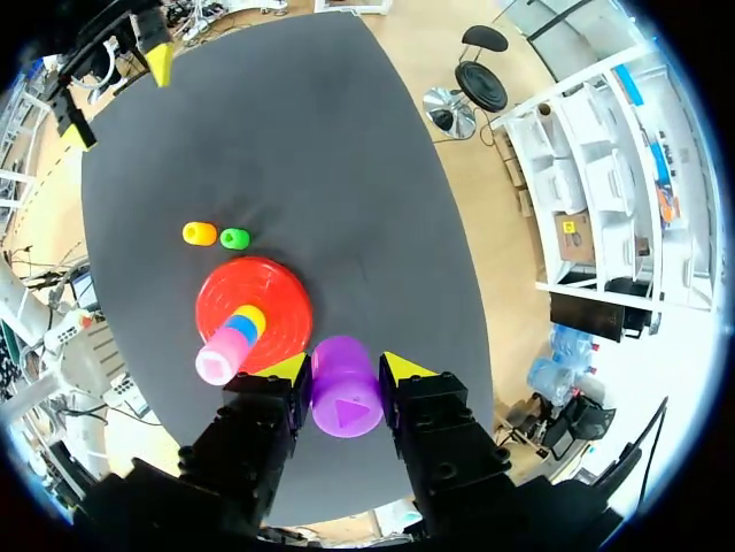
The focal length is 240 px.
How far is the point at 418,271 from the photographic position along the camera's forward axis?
1.212 ft

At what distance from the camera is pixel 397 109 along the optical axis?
345mm

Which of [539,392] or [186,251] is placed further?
[539,392]

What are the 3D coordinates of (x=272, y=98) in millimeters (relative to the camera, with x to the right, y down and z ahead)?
(-130, -275, 306)

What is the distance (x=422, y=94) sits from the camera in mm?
1151

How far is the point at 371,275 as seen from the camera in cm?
35.6

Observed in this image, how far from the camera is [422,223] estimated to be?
365 mm

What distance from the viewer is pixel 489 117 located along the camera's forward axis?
47.15 inches

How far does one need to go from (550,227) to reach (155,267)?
5.842ft

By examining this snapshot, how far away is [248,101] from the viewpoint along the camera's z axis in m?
0.299

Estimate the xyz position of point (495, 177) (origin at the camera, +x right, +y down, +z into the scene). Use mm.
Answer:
(856, -547, 1209)

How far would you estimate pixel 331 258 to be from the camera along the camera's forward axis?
34.4cm

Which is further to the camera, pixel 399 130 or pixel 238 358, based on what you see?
pixel 399 130

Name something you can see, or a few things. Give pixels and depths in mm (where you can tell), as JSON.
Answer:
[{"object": "pink cylinder", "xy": [217, 358], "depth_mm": 165}, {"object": "green cylinder", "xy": [234, 239], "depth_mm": 266}, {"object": "orange cylinder", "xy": [199, 232], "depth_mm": 257}, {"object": "purple cylinder", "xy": [345, 391]}]

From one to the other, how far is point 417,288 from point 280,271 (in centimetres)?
20.6

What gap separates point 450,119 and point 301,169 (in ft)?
4.244

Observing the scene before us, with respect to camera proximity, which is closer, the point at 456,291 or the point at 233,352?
the point at 233,352

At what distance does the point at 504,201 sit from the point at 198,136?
1.511 meters
